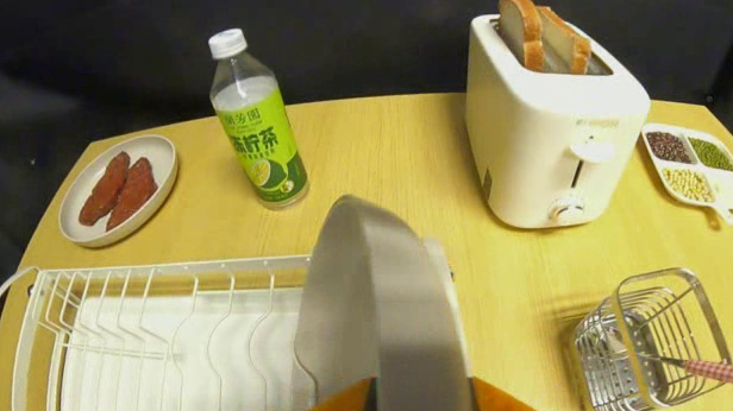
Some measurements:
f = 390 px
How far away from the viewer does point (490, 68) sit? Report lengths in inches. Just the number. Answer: 11.4
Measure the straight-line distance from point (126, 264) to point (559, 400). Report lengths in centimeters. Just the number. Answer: 44.1
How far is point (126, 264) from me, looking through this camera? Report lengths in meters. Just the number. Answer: 0.368
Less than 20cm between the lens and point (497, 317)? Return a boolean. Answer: false
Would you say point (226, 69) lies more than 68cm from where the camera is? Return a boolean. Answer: false
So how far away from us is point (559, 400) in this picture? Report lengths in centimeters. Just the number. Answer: 22.6
